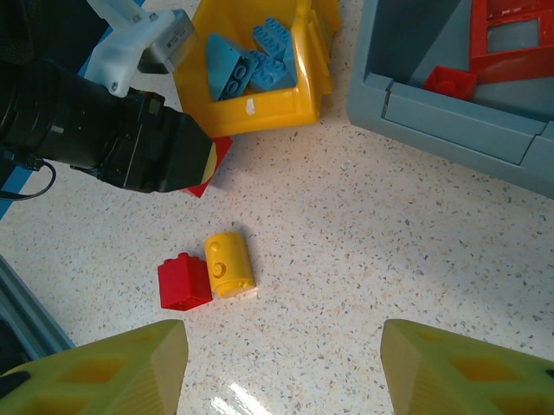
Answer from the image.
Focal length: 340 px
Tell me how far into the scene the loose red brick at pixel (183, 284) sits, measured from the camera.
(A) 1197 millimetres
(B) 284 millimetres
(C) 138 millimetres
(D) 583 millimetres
B
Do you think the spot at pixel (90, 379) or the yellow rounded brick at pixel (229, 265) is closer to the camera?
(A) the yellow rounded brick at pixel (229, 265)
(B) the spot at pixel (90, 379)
B
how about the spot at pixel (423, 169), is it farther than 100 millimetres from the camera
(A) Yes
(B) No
A
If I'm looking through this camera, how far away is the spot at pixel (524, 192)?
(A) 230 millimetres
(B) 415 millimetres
A
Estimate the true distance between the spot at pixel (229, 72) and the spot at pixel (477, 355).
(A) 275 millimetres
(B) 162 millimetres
A
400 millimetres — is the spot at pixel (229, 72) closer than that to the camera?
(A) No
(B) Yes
B
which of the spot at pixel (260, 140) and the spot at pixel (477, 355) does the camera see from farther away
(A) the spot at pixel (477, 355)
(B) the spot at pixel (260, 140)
B
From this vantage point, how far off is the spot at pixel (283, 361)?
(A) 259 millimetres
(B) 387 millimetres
A
